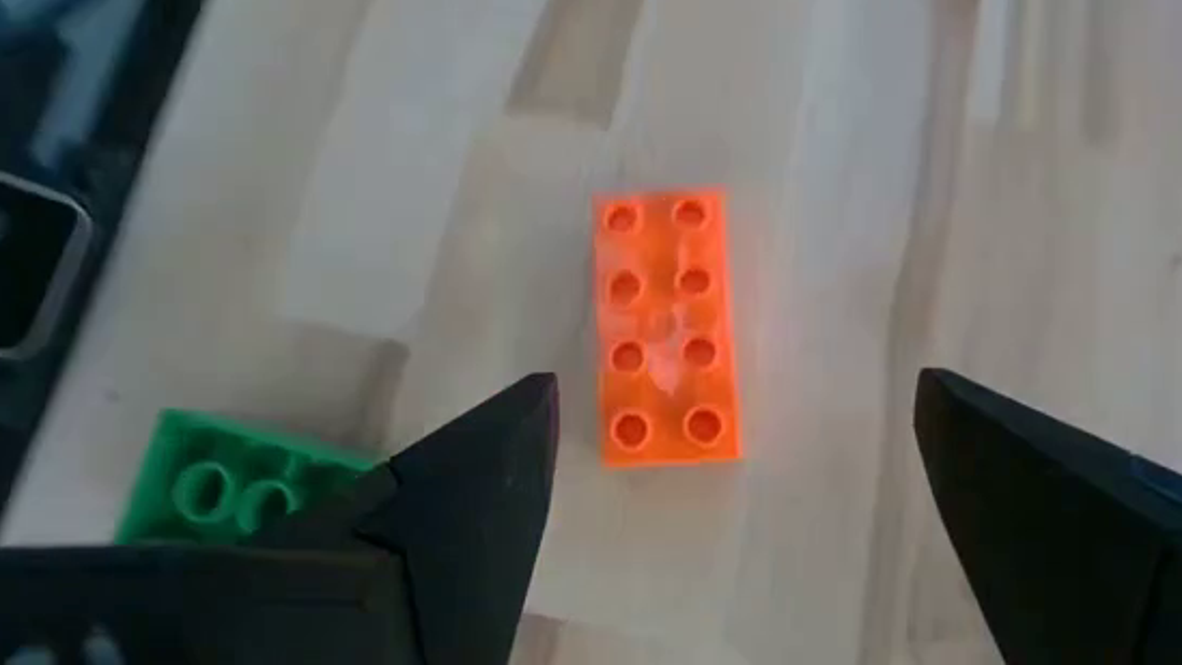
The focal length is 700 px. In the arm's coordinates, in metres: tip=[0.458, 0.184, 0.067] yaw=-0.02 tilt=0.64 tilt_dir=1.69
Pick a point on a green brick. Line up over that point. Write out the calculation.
Green brick: at (224, 483)
Spot straight below the gripper: (747, 425)
Gap right in the picture ≈ -0.119 m
Gap up in the picture ≈ -0.015 m
Picture right, in the arm's axes = (cos(yaw), sin(yaw)) = (cos(-0.02), sin(-0.02)) = (1.000, -0.020)
Picture up, in the arm's axes = (-sin(yaw), cos(yaw)) = (0.020, 1.000)
Move = gap right × picture right + gap up × picture up = -0.119 × (1.000, -0.020) + (-0.015) × (0.020, 1.000) = (-0.119, -0.013) m
New position = tip + move = (0.458, 0.184) + (-0.119, -0.013) = (0.339, 0.171) m
Length of the move = √((-0.119)² + (-0.013)²) = 0.120 m
Lined up to begin with (within 0.02 m)? 0.120 ≥ 0.02, so no
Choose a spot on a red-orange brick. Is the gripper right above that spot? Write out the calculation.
Red-orange brick: at (666, 328)
Spot straight below the gripper: (747, 425)
Gap right in the picture ≈ -0.017 m
Gap up in the picture ≈ 0.021 m
Picture right, in the arm's axes = (cos(yaw), sin(yaw)) = (cos(-0.02), sin(-0.02)) = (1.000, -0.020)
Picture up, in the arm's axes = (-sin(yaw), cos(yaw)) = (0.020, 1.000)
Move = gap right × picture right + gap up × picture up = -0.017 × (1.000, -0.020) + 0.021 × (0.020, 1.000) = (-0.017, 0.021) m
New position = tip + move = (0.458, 0.184) + (-0.017, 0.021) = (0.441, 0.205) m
Length of the move = √((-0.017)² + 0.021²) = 0.027 m
Lined up (within 0.02 m)? 0.027 ≥ 0.02, so no
